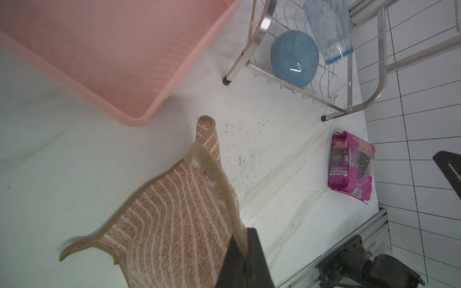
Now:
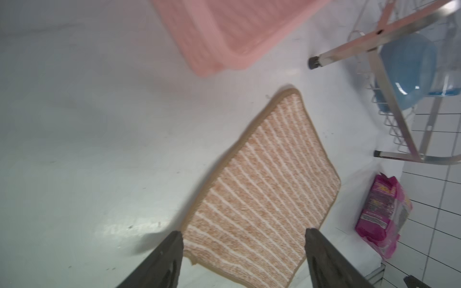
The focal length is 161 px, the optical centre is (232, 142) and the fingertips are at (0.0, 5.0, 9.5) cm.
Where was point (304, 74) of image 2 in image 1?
[223, 91]
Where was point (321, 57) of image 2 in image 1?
[227, 75]
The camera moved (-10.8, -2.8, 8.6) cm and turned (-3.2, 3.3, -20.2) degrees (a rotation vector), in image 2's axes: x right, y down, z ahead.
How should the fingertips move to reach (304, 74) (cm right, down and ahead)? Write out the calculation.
Same point in image 1: (223, 91)
Lens distortion: small
Without the rotation = (223, 91) rotated by (3.2, -3.3, 20.2) degrees = (234, 79)
Shift in x = 234 - 304 = -70 px
Pixels from centre = 234 - 232 = 2 px
Depth = (focal length · move right - pixels from centre · move ahead) / shift = (161 · (-10.8) - 2 · 8.6) / (-70) = (-1738.8 - 17.2) / (-70) = -1756 / (-70) = 25.1 cm
Right of the camera ≈ 11.2 cm
Down from the camera ≈ -9.9 cm
From the fingertips = (right, down, depth) - fingertips = (11.2, -9.9, 25.1) - (0.0, 5.0, 9.5) = (11.2, -14.9, 15.6) cm
Would the fingertips close on that exact spot? no
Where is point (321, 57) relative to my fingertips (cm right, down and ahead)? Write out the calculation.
Same point in image 1: (227, 75)
Lens distortion: small
Without the rotation = (227, 75) rotated by (3.2, -3.3, 20.2) degrees = (243, 65)
Shift in x = 243 - 321 = -78 px
Pixels from centre = 243 - 232 = 11 px
Depth = (focal length · move right - pixels from centre · move ahead) / shift = (161 · (-10.8) - 11 · 8.6) / (-78) = (-1738.8 - 94.6) / (-78) = -1833.4 / (-78) = 23.5 cm
Right of the camera ≈ 12.9 cm
Down from the camera ≈ -11.7 cm
From the fingertips = (right, down, depth) - fingertips = (12.9, -11.7, 23.5) - (0.0, 5.0, 9.5) = (12.9, -16.7, 14.0) cm
Would the fingertips close on that exact spot? no
